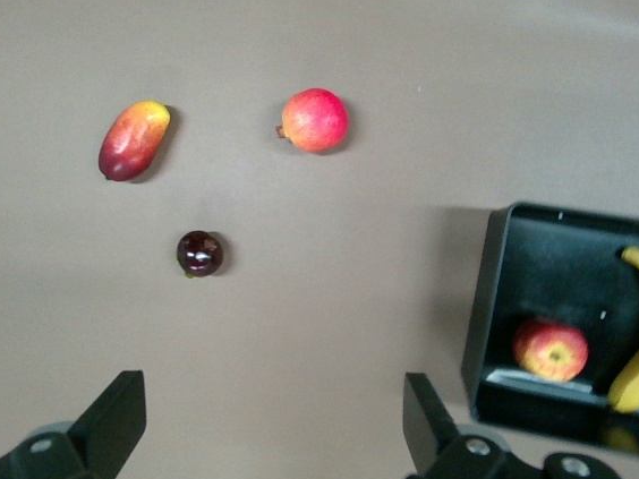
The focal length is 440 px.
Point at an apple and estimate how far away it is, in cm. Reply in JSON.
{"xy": [548, 348], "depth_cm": 48.2}
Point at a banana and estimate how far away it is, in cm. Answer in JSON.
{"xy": [636, 387], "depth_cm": 49.6}
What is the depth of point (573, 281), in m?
0.54
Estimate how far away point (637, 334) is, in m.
0.53
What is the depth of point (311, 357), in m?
0.59
